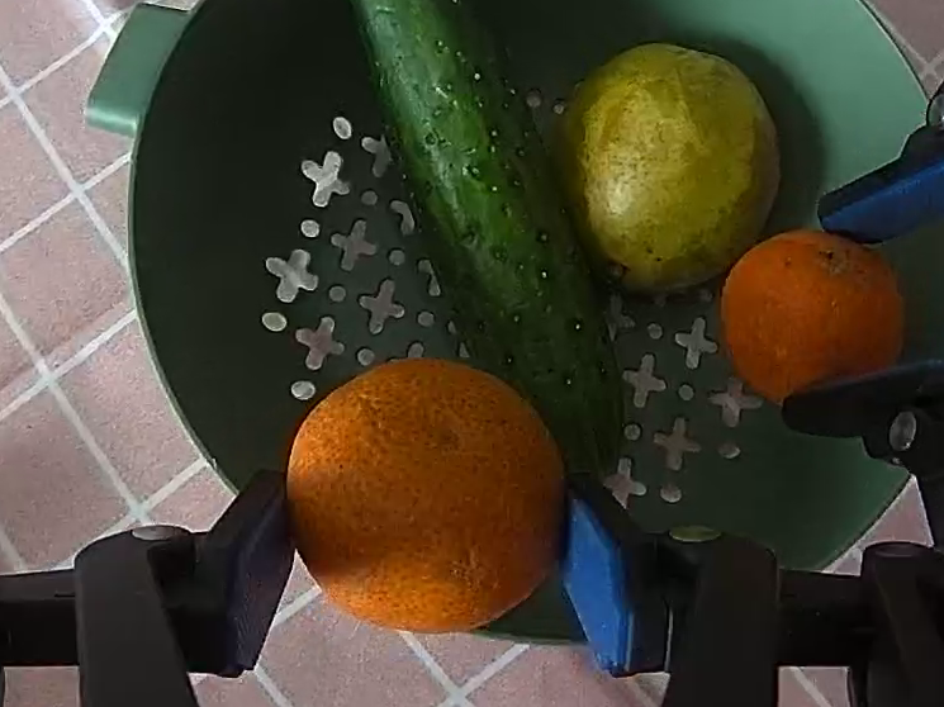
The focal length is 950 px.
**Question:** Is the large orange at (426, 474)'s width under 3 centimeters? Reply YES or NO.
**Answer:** NO.

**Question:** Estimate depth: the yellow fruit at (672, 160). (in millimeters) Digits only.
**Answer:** 230

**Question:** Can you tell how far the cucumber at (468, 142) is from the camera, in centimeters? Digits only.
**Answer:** 22.6

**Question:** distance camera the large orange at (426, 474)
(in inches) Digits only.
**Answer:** 5.3

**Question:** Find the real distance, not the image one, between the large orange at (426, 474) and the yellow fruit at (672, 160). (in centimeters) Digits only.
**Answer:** 12.6

